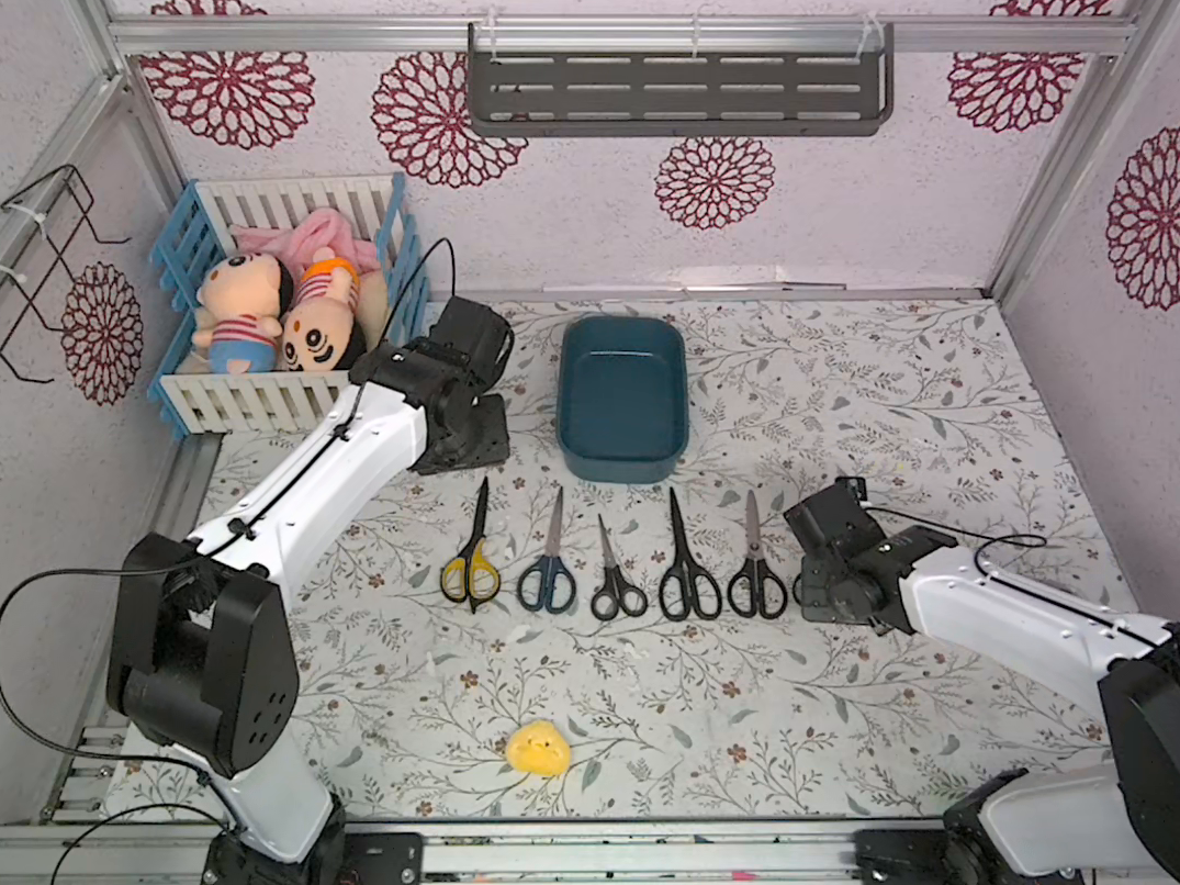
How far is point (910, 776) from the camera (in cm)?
81.3
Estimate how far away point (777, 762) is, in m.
0.822
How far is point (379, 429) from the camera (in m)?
0.571
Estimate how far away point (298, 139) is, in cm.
108.3
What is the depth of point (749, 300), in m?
1.248
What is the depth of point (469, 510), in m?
1.008
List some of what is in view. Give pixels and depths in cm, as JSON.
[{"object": "yellow black handled scissors", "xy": [471, 578], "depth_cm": 95.0}, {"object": "small grey handled scissors", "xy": [633, 601], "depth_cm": 93.2}, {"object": "large black scissors", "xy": [689, 590], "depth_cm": 93.5}, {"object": "teal plastic storage box", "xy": [622, 390], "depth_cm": 111.2}, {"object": "blue handled scissors", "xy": [548, 583], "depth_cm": 94.9}, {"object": "pink cloth in crate", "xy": [327, 228], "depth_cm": 110.8}]
